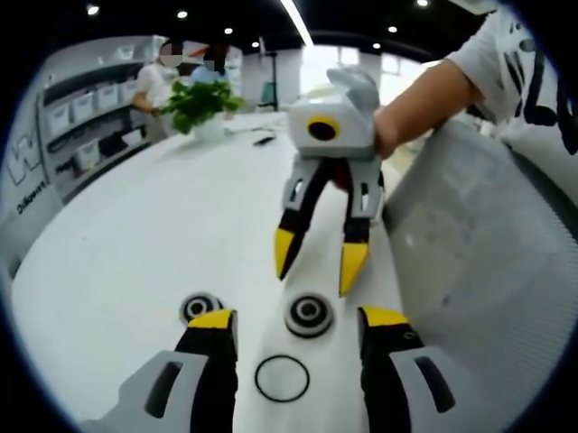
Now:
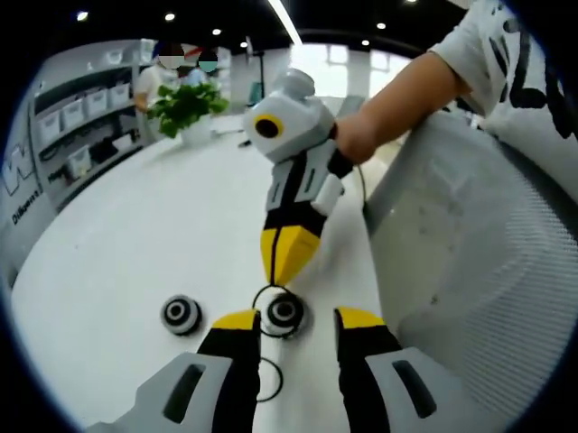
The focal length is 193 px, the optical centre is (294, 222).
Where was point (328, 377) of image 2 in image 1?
[349, 375]
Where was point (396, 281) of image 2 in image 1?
[411, 284]
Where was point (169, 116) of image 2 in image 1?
[183, 112]
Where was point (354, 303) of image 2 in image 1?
[377, 302]
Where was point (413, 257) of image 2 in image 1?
[428, 261]
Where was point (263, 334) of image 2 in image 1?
[287, 333]
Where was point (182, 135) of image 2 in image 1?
[196, 132]
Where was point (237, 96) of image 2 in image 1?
[249, 96]
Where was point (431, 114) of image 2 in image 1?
[446, 121]
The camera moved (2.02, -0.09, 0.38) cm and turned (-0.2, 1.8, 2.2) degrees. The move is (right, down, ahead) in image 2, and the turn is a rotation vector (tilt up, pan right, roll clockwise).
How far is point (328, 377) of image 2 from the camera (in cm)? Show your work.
In image 1: (349, 375)
Lens distortion: too large to triangulate
Depth ≈ 11.7 cm
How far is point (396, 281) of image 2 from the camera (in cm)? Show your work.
In image 1: (411, 284)
Lens distortion: too large to triangulate
Depth ≈ 20.5 cm
